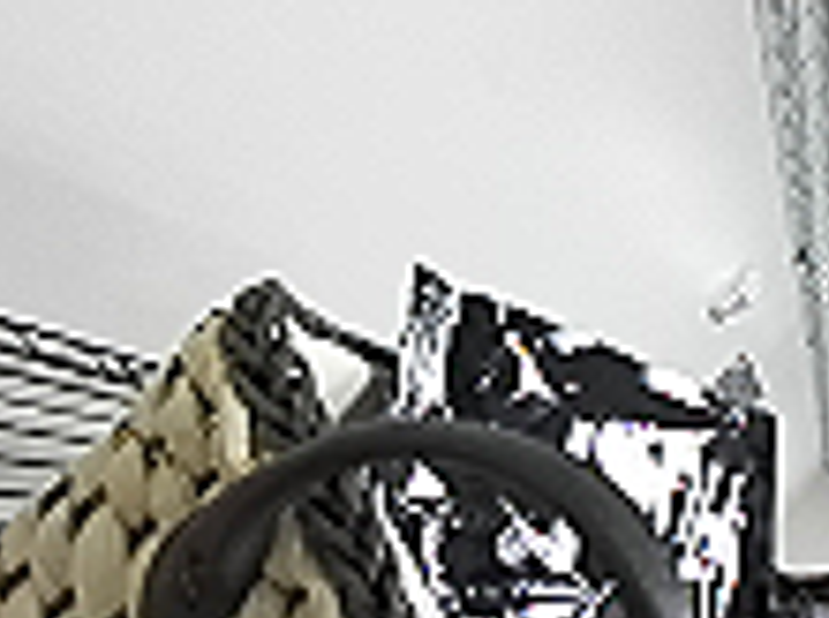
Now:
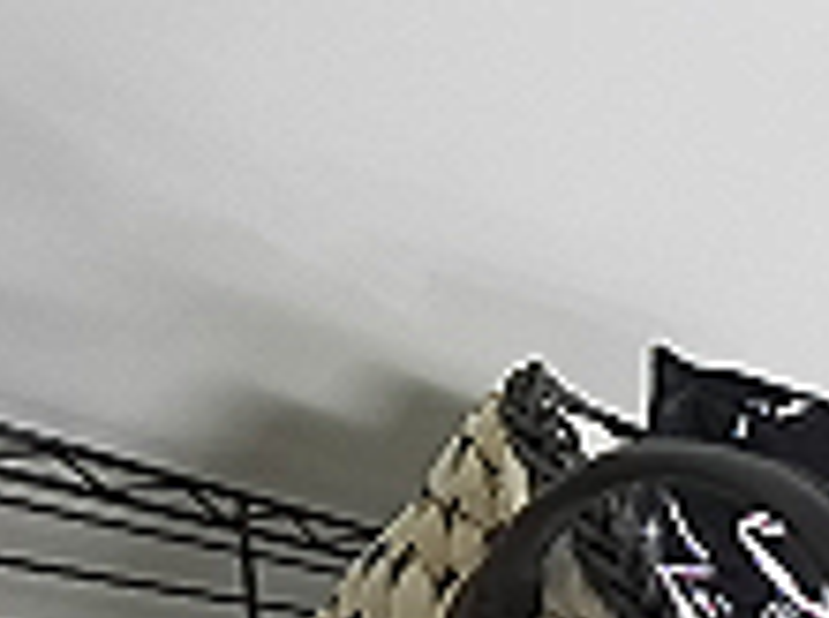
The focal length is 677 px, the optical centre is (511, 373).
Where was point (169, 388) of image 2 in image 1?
out of view
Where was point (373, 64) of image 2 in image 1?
out of view
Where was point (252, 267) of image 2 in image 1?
out of view
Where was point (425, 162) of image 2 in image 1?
out of view
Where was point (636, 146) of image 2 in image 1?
out of view
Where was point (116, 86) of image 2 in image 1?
out of view
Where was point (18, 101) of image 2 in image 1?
out of view
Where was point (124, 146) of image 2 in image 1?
out of view
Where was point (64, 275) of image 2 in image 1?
out of view
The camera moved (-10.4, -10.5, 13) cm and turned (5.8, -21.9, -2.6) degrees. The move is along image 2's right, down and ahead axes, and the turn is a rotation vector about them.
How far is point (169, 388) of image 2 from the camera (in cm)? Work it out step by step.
Match in image 1: out of view, so can't triangulate
Depth ~ 34.9 cm
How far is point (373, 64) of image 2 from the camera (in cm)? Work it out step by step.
Match in image 1: out of view, so can't triangulate
Depth ~ 30.4 cm
